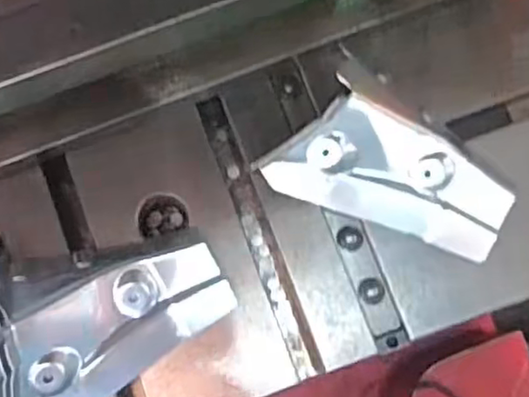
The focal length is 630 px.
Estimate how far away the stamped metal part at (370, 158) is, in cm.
53.7
